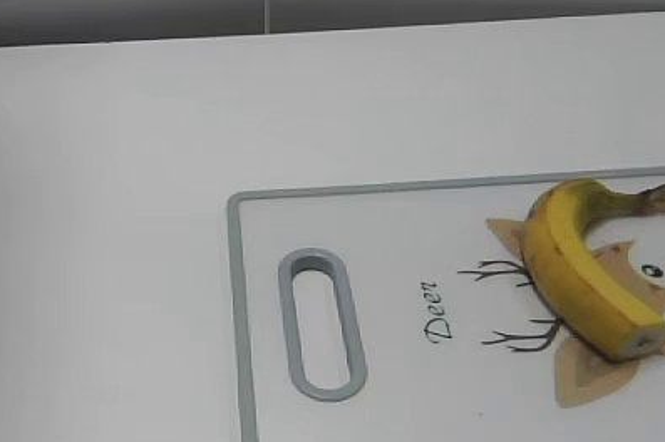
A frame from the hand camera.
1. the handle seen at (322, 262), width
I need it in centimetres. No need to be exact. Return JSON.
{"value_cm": 4}
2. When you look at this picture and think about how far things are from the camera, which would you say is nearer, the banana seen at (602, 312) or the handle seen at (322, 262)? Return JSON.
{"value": "banana"}
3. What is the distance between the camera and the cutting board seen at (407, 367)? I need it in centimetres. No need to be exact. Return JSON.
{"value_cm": 44}
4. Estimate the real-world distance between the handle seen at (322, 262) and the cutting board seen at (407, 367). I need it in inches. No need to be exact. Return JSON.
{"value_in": 4}
